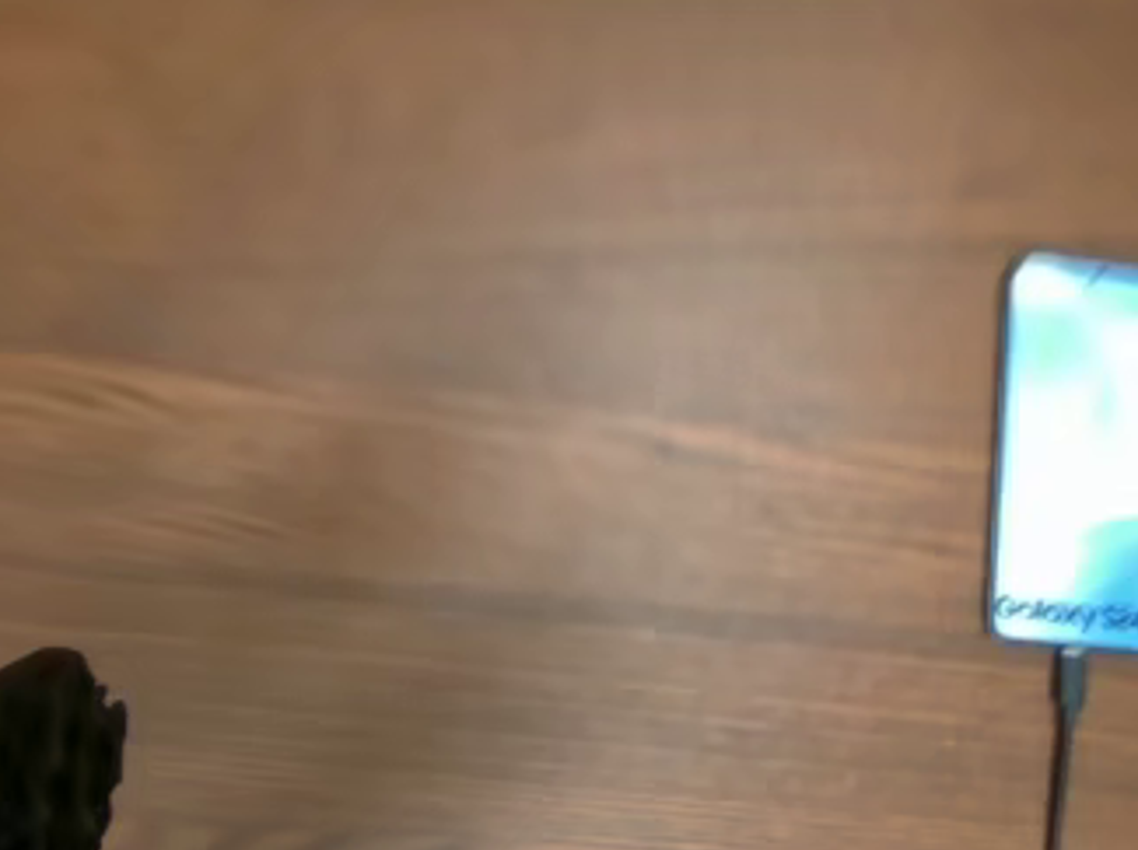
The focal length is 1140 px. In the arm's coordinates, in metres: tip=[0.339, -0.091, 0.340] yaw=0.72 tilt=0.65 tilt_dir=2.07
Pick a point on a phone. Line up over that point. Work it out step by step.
Phone: pixel (1094, 309)
Where the gripper would land: (499, 555)
Error right in the picture ≈ 0.250 m
Error up in the picture ≈ 0.106 m
Picture right, in the arm's axes = (cos(yaw), sin(yaw)) = (cos(0.72), sin(0.72)) = (0.752, 0.659)
Picture up, in the arm's axes = (-sin(yaw), cos(yaw)) = (-0.659, 0.752)
Move = error right * picture right + error up * picture up = 0.250 * (0.752, 0.659) + 0.106 * (-0.659, 0.752) = (0.118, 0.244) m
Target = tip + move = (0.339, -0.091) + (0.118, 0.244) = (0.457, 0.153) m
Length of the move = sqrt(0.118^2 + 0.244^2) = 0.271 m
Already lined up (within 0.02 m)? 0.271 >= 0.02, so no
